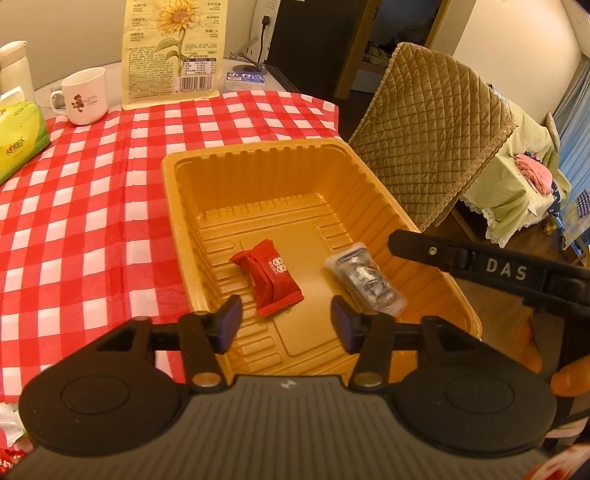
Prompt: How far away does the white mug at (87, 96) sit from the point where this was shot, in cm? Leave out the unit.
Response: 31.5

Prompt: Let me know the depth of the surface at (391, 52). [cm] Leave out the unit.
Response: 278.7

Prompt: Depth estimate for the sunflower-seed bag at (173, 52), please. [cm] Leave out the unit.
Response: 38.3

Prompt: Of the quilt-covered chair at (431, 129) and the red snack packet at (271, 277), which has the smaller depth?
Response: red snack packet

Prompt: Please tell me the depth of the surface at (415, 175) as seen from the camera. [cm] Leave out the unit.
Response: 74.8

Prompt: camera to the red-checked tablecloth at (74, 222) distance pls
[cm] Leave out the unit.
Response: 24.3

